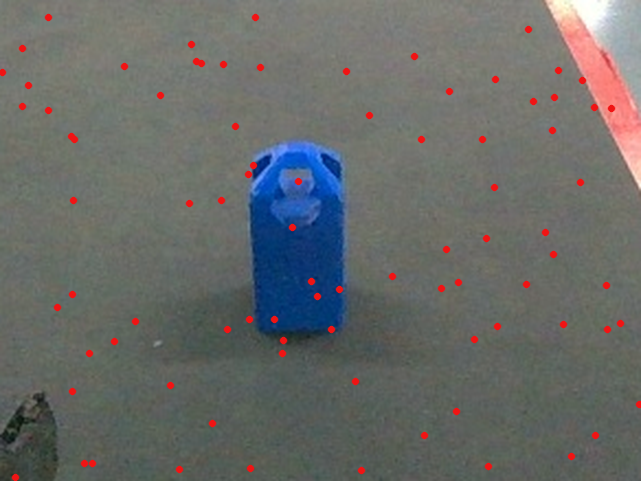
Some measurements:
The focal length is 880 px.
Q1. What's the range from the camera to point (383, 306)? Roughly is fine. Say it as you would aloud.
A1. Nineteen inches

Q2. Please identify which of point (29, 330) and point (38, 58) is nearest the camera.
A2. Point (29, 330)

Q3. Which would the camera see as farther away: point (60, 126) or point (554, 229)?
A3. Point (60, 126)

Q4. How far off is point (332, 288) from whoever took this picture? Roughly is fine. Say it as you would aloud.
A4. Seventeen inches

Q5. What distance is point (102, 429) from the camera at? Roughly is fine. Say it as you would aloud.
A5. Sixteen inches

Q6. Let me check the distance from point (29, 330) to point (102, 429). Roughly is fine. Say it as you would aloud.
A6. Three inches

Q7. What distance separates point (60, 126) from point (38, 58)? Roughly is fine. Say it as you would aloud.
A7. Six inches

